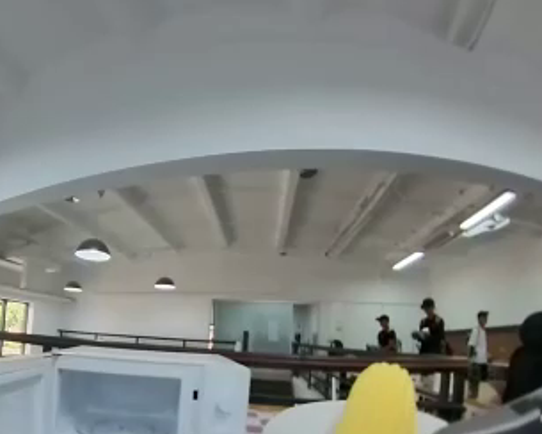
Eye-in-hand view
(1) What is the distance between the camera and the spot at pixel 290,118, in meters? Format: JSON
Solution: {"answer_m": 1.753}
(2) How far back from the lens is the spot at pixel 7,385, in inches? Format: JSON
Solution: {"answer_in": 8.9}
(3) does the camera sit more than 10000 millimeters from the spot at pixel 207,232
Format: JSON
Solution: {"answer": false}
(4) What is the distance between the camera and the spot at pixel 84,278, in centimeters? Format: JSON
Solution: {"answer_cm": 400.4}
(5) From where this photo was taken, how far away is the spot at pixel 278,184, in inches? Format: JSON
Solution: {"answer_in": 158.9}
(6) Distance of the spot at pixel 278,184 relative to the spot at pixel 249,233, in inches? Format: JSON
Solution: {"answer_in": 51.7}
